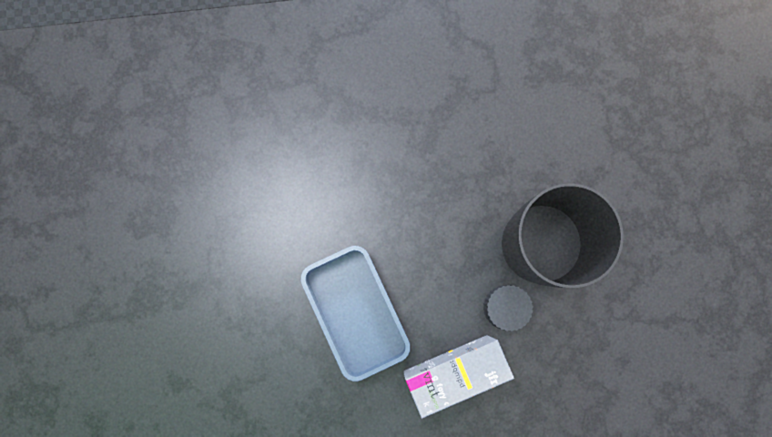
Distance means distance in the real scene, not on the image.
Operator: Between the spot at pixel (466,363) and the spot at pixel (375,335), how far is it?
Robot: 104 millimeters.
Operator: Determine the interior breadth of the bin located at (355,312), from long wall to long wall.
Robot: 59 millimeters.
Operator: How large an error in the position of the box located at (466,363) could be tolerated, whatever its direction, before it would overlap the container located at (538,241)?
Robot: 60 millimeters.
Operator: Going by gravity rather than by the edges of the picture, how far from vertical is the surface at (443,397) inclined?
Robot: 90 degrees.
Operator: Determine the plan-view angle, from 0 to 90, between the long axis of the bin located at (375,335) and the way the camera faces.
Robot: 26 degrees.
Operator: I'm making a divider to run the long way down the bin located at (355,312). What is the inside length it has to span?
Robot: 105 millimeters.
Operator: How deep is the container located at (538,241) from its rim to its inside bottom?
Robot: 109 millimeters.
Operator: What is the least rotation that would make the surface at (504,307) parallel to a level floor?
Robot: 0 degrees.
